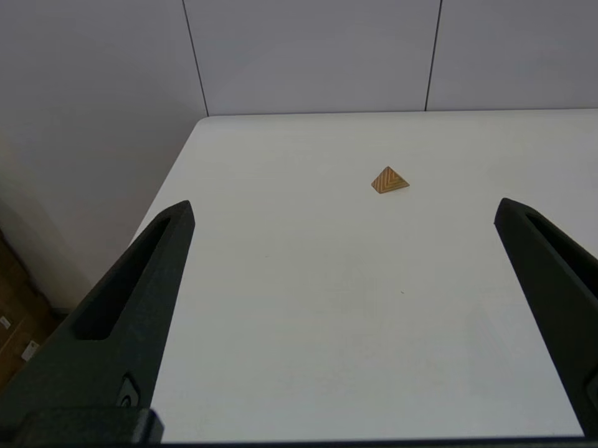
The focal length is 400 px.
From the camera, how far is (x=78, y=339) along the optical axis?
77mm

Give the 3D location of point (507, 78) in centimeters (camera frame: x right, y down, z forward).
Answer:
(36.3, -25.4, 67.7)

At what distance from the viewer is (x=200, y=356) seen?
36.3 cm

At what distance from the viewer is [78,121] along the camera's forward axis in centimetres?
78.8

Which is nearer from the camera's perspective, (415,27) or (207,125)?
(415,27)

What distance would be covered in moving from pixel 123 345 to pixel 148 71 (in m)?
0.730

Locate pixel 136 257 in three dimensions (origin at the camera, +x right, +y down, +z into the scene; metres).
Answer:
(-0.038, 0.008, 0.096)

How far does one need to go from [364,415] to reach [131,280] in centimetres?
27.5

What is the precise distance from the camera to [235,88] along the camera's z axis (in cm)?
71.5

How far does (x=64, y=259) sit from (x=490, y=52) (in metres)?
1.081

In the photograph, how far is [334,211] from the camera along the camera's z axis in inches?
20.18

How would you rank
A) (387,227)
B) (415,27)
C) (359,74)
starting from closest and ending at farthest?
(387,227) → (415,27) → (359,74)

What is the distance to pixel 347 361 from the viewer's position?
0.349 metres

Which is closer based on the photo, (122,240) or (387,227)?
(387,227)

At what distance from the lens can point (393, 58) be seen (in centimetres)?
66.5

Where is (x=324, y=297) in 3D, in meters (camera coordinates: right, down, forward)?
(0.026, 0.075, 0.407)

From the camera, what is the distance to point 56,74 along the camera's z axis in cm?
72.8

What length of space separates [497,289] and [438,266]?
0.208ft

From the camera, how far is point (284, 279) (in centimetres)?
42.8

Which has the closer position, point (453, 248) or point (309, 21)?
point (453, 248)

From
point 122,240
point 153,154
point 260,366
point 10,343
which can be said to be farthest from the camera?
point 10,343

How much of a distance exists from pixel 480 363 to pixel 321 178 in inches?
12.66

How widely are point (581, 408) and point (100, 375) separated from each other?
0.093 meters
